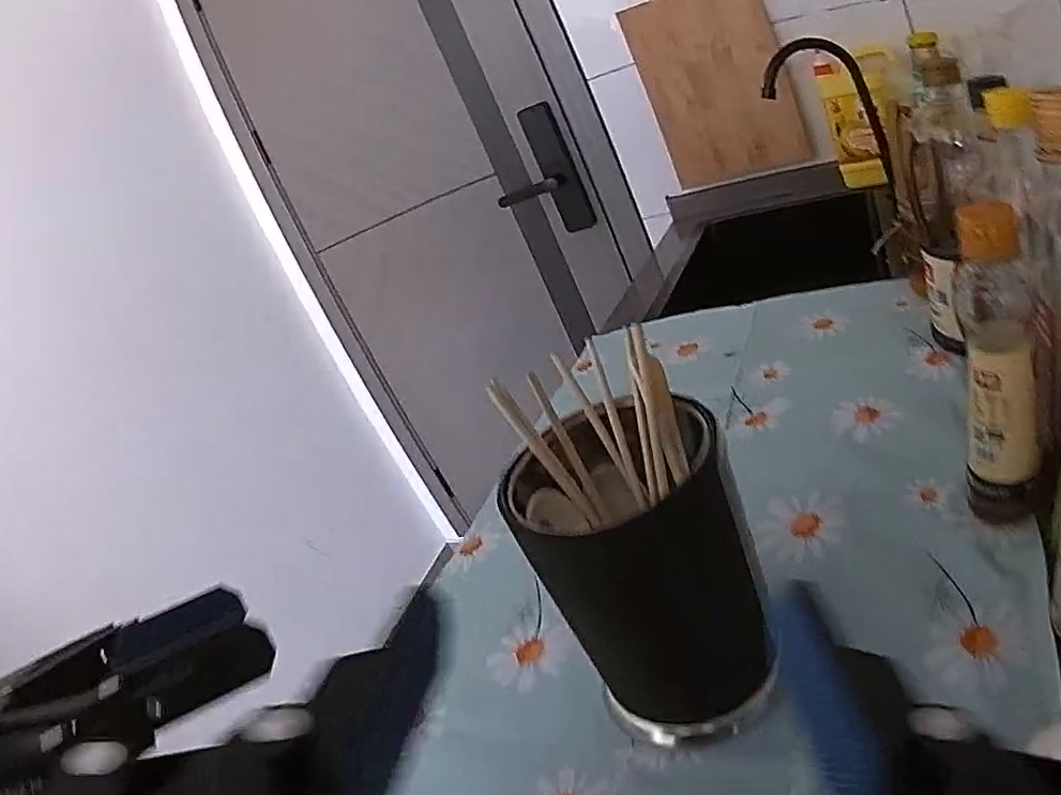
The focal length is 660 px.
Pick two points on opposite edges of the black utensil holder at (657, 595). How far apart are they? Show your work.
Physical span ≈ 9.3 cm
Opposite edges: (563, 615), (749, 547)
Span in the image = √((749 − 563)² + (615 − 547)²) = 198 px
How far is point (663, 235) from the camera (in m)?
1.169
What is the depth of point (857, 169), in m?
1.003
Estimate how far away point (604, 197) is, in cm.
127.2
